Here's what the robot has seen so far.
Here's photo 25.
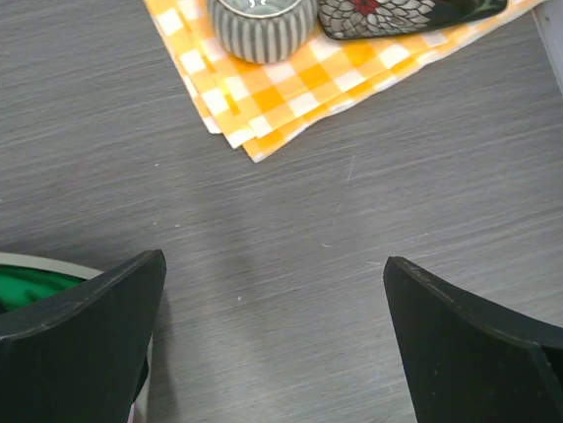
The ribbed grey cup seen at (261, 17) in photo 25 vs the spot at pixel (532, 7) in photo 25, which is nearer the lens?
Pretty sure it's the ribbed grey cup seen at (261, 17) in photo 25.
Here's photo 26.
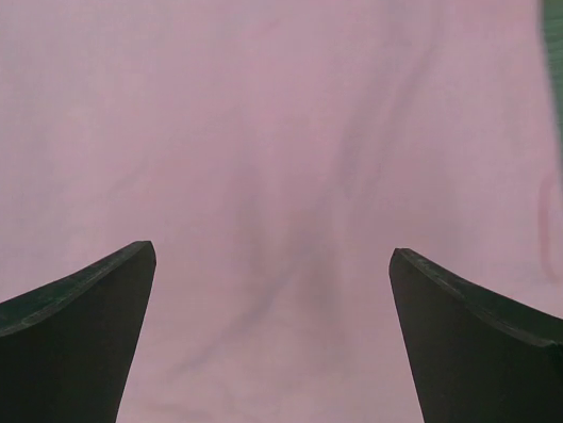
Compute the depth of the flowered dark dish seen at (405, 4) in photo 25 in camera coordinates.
The depth is 395 mm.
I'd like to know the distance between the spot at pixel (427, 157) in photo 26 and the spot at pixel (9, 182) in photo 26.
Roughly 338 mm in a straight line.
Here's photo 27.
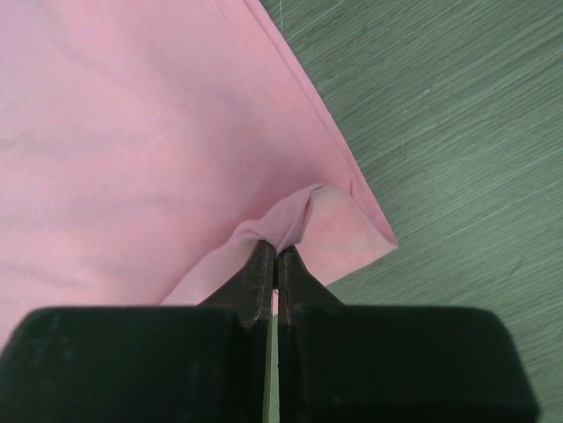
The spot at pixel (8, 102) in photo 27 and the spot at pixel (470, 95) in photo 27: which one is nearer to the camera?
The spot at pixel (470, 95) in photo 27 is the nearer one.
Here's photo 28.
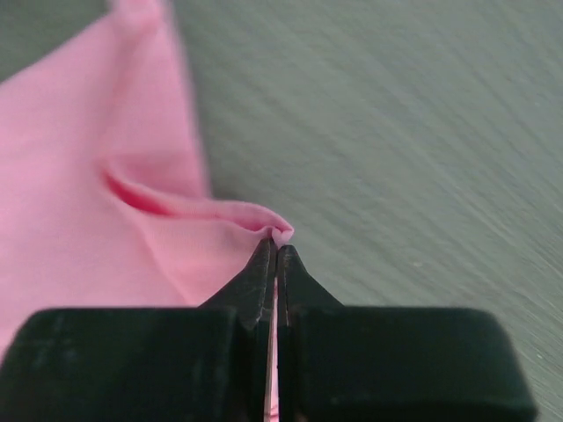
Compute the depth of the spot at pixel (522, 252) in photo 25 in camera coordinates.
The depth is 372 mm.
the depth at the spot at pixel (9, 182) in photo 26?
Looks like 349 mm.
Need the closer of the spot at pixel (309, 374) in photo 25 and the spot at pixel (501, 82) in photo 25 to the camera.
The spot at pixel (309, 374) in photo 25 is in front.
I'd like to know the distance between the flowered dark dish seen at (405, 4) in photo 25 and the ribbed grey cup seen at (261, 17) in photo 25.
Looks like 171 mm.
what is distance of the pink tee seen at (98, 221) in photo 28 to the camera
Approximately 148 mm.
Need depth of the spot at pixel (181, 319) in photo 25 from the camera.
Its depth is about 354 mm.
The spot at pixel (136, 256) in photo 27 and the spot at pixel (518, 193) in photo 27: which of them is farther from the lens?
The farther one is the spot at pixel (136, 256) in photo 27.
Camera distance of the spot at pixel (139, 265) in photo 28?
Approximately 156 mm.
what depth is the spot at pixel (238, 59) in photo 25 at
The spot at pixel (238, 59) in photo 25 sits about 387 mm away.
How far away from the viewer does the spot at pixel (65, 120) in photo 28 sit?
It's about 137 mm away.
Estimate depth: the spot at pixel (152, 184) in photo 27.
238 mm.
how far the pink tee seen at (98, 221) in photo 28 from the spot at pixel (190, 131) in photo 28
My estimate is 56 mm.
